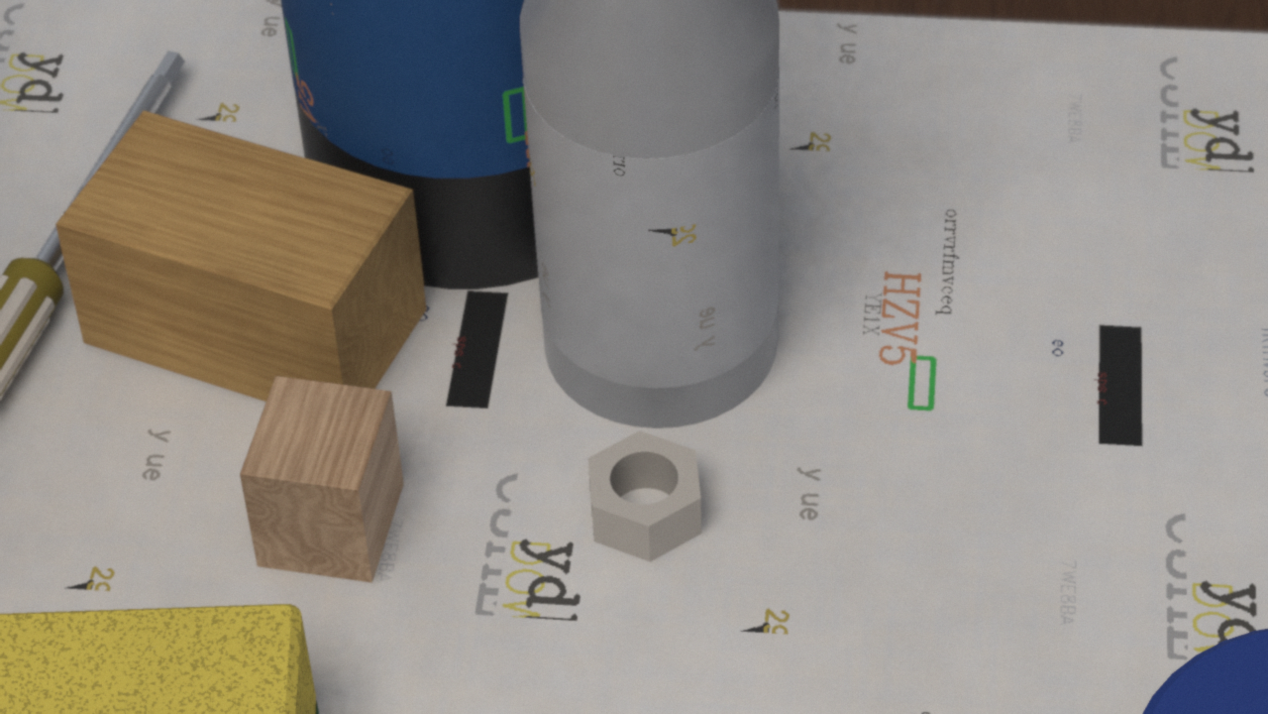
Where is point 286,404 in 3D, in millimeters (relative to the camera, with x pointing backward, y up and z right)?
(-739, -11, -81)

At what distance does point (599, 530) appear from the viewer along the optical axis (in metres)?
0.748

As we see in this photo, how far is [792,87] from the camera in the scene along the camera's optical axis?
0.856 metres

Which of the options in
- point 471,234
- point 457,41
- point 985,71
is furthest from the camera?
point 985,71

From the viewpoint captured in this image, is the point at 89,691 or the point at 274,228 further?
the point at 274,228

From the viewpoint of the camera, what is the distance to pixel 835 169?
2.739ft

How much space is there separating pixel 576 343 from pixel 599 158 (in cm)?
6.8

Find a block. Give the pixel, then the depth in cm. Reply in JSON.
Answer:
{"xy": [323, 478], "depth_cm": 72.3}

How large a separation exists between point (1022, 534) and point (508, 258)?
150mm

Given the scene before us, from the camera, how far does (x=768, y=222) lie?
747mm

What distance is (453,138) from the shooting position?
770mm

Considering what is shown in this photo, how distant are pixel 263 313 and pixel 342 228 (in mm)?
28

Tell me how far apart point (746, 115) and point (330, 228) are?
114mm

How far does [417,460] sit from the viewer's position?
30.37 inches

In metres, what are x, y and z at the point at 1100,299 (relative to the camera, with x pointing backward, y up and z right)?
(-0.800, 0.014, 0.118)

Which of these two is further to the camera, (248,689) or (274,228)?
(274,228)

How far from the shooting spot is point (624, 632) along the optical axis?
73.5 cm

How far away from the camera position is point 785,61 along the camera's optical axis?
0.863m
